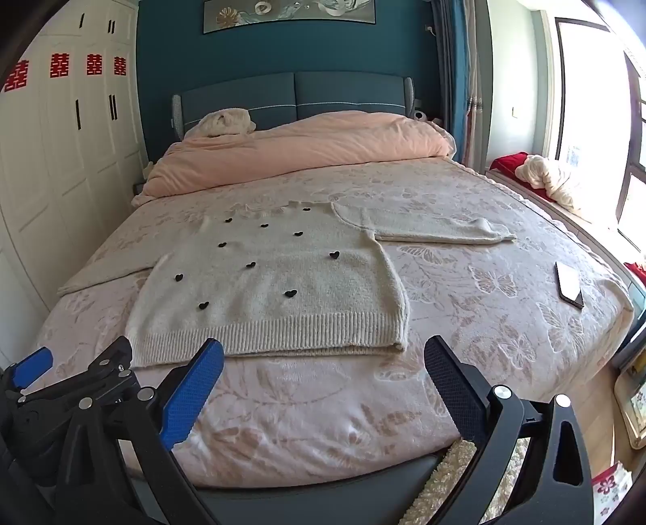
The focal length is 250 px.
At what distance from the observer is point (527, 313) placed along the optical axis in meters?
0.338

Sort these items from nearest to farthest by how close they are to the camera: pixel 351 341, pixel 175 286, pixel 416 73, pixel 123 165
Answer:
pixel 351 341 < pixel 175 286 < pixel 123 165 < pixel 416 73

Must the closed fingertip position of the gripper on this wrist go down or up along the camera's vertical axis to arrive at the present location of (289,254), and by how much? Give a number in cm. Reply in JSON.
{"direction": "up", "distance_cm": 7.2}

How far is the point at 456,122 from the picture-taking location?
157.0 centimetres

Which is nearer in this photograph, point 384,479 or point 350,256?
point 384,479

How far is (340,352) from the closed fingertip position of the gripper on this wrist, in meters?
0.200

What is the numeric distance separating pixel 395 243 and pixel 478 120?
1.889 m

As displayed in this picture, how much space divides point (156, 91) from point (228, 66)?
0.664 metres

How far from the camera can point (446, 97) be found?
155.4 cm

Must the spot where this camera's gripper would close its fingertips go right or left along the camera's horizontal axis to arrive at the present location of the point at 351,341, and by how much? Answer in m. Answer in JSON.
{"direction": "right", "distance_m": 0.035}

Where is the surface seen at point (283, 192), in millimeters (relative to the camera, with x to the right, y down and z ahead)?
(-143, -279, 846)

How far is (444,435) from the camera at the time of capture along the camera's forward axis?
0.228 m

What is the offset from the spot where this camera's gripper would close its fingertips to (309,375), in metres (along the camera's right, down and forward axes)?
(-0.020, 0.093, 0.164)

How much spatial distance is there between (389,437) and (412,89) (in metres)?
2.268

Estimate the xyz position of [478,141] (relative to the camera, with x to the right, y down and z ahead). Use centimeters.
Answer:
(128.8, -108.7, 159.6)

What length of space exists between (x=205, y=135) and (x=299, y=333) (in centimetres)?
148.6

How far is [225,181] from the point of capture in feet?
3.210

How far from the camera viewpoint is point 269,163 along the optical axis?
3.279ft

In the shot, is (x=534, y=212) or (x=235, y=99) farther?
(x=235, y=99)

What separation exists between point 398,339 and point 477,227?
0.462 metres

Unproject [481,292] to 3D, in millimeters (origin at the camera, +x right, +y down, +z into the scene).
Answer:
(290, 38, 395)

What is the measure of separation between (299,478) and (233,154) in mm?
1122

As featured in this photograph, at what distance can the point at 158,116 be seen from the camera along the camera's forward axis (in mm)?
1486

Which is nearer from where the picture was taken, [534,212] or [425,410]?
[425,410]

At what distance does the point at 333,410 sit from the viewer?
0.845ft

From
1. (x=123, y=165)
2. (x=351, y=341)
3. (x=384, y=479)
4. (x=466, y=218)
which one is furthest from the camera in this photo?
(x=123, y=165)

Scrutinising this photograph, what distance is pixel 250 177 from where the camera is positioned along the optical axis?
3.285ft
